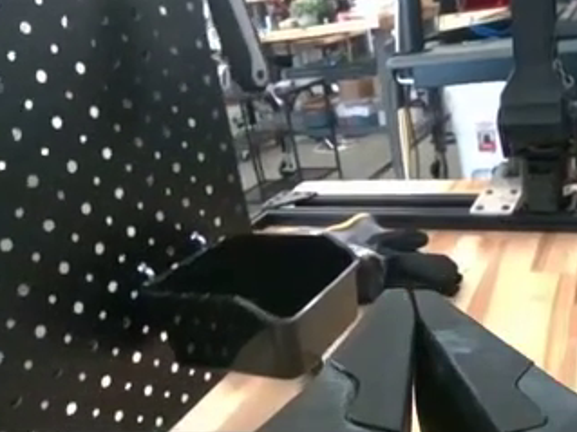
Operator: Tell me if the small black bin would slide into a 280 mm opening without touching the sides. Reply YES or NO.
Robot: YES
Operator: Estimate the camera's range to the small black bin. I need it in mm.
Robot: 417 mm
